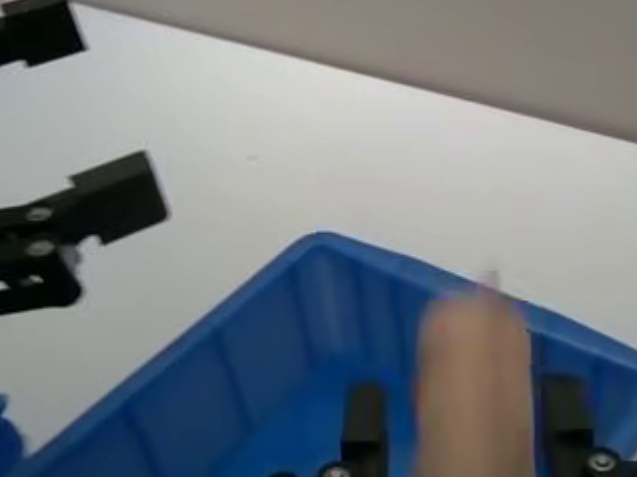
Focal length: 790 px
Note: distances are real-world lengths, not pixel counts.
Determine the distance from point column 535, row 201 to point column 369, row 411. 14.1in
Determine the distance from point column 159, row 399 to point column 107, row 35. 21.5in
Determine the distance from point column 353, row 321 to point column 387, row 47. 12.8in
